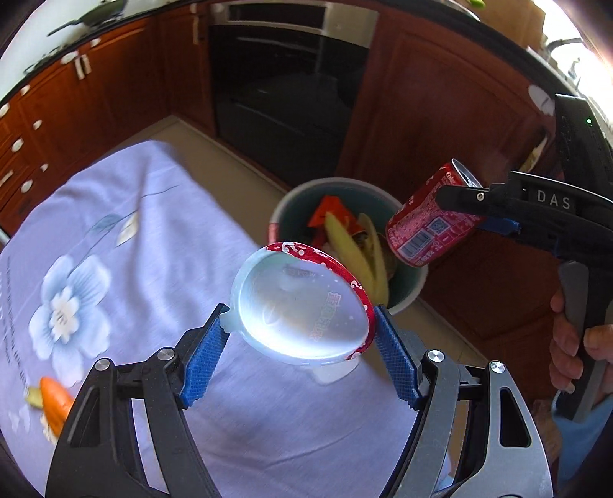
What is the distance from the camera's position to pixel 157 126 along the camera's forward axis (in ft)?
3.33

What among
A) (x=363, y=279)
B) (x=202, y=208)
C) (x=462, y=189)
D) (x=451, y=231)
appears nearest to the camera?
(x=462, y=189)

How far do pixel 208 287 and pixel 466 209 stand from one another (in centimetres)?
21.5

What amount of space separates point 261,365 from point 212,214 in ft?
0.53

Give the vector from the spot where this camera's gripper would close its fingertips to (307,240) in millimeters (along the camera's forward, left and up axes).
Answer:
(302, -14, 50)

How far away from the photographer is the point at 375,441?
141 millimetres

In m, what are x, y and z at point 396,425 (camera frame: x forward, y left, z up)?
(0.149, -0.085, -0.154)

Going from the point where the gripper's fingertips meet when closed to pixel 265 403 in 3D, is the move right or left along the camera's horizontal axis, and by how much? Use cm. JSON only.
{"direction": "left", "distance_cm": 2.6}

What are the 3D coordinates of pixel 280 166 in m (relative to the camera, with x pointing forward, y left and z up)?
(0.759, 0.065, 0.278)

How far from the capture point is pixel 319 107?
48.7 cm

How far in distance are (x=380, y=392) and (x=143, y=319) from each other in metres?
0.22

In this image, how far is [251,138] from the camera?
2.507 ft

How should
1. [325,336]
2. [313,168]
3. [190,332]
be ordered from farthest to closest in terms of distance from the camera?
[313,168] > [325,336] > [190,332]

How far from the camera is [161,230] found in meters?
0.22

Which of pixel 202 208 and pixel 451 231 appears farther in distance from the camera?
pixel 202 208

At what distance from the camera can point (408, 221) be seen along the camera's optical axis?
0.18m

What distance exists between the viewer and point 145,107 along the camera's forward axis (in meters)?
0.88

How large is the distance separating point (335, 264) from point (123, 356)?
20.1 cm

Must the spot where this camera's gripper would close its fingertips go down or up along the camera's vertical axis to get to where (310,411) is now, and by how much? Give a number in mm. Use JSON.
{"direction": "down", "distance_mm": 95}

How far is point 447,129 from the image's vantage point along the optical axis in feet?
1.05

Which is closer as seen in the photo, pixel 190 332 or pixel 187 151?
pixel 190 332

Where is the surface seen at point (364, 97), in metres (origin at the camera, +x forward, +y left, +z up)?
(0.391, -0.130, 0.304)

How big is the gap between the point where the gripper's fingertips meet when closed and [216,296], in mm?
97

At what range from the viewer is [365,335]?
0.11 metres

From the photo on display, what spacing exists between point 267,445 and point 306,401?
0.05 meters

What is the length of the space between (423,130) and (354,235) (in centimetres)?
24.7

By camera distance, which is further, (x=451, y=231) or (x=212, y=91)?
(x=212, y=91)
